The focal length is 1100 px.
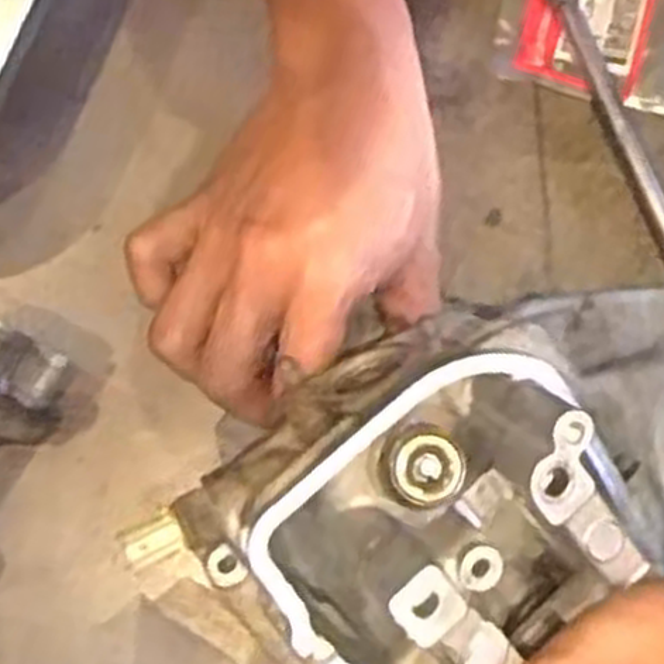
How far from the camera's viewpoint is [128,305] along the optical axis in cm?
43.4

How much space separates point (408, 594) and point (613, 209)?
0.199 metres

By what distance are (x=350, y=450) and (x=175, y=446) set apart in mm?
126

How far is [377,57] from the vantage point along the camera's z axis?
37.5 centimetres

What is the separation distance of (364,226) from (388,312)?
1.67 inches

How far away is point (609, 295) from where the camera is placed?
0.414 meters

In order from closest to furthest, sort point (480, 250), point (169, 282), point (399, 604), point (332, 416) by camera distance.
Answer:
point (399, 604) → point (332, 416) → point (169, 282) → point (480, 250)

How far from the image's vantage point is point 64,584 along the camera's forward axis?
41.3cm

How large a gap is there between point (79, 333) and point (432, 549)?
190mm

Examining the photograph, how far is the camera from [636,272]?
0.425m

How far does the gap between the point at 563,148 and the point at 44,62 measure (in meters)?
0.216

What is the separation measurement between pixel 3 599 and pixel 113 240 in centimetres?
13.9

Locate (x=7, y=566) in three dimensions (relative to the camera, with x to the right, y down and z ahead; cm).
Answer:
(-11.8, 8.5, 41.9)

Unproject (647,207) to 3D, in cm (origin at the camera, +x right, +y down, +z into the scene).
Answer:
(12.5, -4.9, 42.3)

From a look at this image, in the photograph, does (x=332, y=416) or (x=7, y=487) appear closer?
(x=332, y=416)

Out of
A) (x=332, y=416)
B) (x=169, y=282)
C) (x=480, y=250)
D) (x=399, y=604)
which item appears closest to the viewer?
(x=399, y=604)

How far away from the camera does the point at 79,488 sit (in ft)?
1.385

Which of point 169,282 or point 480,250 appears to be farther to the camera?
point 480,250

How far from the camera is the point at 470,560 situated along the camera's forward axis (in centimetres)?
29.6

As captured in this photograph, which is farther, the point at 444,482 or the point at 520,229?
the point at 520,229

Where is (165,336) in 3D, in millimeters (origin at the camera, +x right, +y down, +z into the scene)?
(-56, 1, 380)

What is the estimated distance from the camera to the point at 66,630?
0.407 meters

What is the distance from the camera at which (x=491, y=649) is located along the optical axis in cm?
30.4
